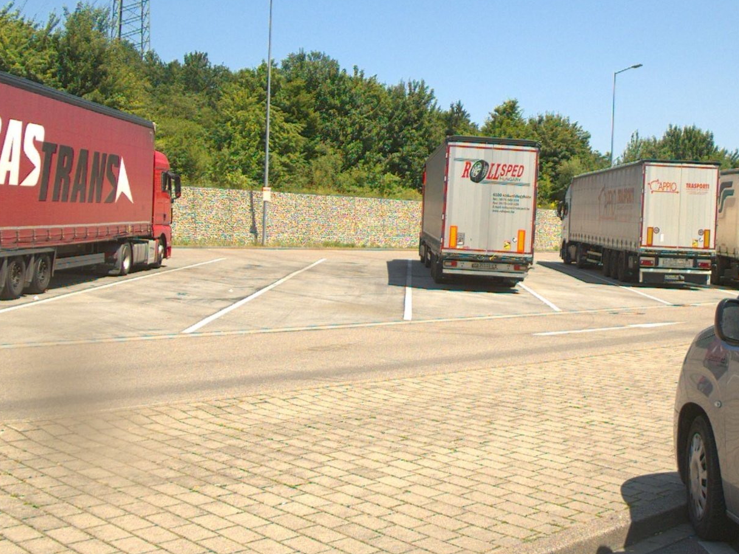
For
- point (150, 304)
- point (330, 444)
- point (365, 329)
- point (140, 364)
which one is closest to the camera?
point (330, 444)

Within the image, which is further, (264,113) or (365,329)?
(264,113)

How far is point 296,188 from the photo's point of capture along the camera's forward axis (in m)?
52.3

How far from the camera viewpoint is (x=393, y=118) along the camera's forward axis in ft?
194

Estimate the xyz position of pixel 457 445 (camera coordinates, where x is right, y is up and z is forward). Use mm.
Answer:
(605, -1107, 6787)

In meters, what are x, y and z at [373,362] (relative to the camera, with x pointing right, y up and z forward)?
(0.05, -0.98, 11.89)

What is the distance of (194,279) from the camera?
86.2 ft

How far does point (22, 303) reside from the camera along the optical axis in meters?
18.8

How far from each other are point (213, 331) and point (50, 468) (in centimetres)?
1013

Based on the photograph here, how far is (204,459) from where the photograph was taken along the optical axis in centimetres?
620

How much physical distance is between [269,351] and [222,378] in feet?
9.35

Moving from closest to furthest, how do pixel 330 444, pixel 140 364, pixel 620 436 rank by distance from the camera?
pixel 330 444
pixel 620 436
pixel 140 364

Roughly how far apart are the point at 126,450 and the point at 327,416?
175cm

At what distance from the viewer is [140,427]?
282 inches

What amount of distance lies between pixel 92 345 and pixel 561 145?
5983 centimetres

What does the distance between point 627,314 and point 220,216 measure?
29418mm

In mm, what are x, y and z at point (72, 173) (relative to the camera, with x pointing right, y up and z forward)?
(-6475, 2159, 21807)

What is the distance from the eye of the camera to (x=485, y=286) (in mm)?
28691

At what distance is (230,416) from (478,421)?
1.92 meters

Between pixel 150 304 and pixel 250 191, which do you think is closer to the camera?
pixel 150 304

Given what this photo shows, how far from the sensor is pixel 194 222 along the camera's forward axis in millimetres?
46361

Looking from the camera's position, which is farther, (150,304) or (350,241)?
(350,241)

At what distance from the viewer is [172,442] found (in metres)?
6.73
